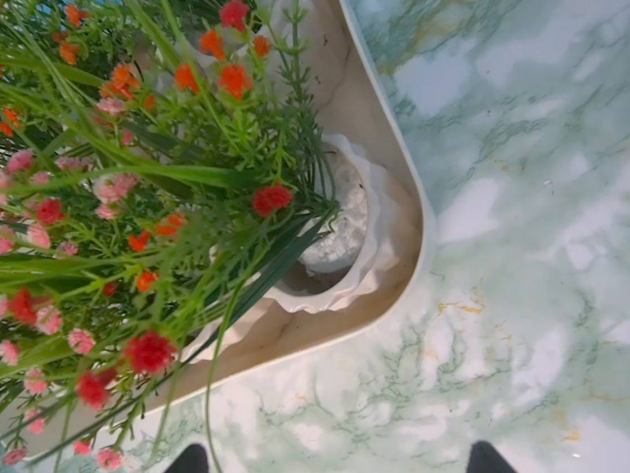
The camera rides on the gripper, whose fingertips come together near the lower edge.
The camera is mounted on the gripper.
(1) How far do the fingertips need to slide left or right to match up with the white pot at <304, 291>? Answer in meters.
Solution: 0.013 m left
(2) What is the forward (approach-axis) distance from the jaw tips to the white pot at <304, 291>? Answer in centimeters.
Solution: 9.8 cm
